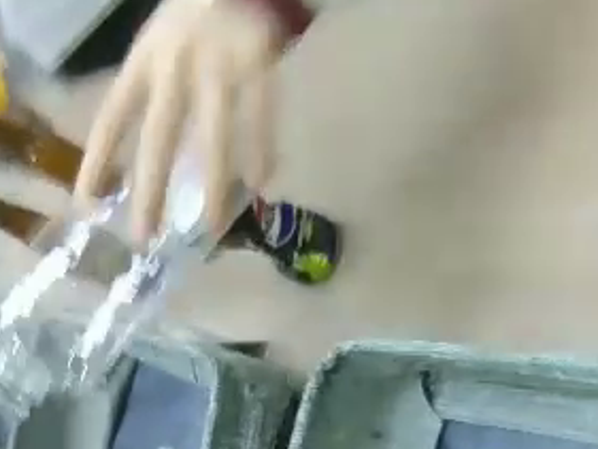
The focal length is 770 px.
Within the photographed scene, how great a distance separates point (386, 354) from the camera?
0.419 metres

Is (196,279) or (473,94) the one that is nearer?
(473,94)

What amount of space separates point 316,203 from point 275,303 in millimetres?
89

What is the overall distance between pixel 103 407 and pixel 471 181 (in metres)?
0.420

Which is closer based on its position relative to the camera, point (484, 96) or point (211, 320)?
point (484, 96)

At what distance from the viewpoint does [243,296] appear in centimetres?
66.7

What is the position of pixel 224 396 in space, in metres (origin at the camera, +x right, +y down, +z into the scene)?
(-0.050, 0.112, 0.495)

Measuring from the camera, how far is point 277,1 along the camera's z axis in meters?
0.428

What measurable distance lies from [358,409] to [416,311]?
0.092 metres

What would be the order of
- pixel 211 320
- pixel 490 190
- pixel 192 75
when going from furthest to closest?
pixel 211 320 → pixel 490 190 → pixel 192 75

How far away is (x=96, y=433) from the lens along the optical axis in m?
0.716

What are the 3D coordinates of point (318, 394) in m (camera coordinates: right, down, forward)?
(0.010, 0.097, 0.435)

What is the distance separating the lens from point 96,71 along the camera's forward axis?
1.172 meters

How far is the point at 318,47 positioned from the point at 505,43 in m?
0.221

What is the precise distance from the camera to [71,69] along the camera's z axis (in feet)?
3.856

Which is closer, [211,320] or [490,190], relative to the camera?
[490,190]

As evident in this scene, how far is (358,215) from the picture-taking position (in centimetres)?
59.9

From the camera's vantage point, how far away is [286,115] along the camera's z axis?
28.43 inches

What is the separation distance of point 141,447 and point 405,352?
0.371m

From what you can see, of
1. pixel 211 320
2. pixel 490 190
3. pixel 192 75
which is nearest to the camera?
pixel 192 75

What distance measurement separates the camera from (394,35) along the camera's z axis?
651 mm

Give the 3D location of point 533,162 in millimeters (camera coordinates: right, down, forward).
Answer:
(154, -42, 496)

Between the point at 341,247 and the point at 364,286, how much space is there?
0.151ft
